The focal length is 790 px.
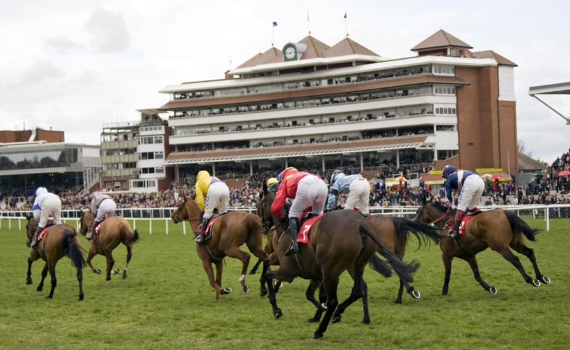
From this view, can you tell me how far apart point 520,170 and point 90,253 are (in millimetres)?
55839

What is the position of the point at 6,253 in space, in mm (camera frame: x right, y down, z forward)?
(-8104, 2278, 22944)

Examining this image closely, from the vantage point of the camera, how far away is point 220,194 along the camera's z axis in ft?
38.3

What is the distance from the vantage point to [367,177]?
59838 mm

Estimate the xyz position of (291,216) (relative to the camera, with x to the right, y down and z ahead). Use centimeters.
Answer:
(7, 46, 873)

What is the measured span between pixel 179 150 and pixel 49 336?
2653 inches

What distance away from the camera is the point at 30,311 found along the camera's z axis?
1103cm

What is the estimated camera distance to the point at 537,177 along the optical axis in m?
43.4

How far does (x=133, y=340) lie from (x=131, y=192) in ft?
197

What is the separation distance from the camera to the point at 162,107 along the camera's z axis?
245ft

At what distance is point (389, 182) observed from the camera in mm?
48116

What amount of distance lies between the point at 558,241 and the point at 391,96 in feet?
146

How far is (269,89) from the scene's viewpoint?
7043cm

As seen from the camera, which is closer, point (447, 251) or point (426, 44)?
point (447, 251)

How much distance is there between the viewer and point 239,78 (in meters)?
72.1

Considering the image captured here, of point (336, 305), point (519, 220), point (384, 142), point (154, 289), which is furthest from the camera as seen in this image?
point (384, 142)

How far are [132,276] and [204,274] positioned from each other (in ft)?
4.71

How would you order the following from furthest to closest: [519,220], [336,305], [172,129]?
[172,129]
[519,220]
[336,305]

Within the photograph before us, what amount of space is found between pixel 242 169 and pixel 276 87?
26.1 ft

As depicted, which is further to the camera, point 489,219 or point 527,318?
point 489,219

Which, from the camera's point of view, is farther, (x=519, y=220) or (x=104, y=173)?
(x=104, y=173)

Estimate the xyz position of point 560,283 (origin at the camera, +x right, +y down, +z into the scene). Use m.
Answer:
(4.08, 1.61, 11.64)

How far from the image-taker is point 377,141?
62004 mm
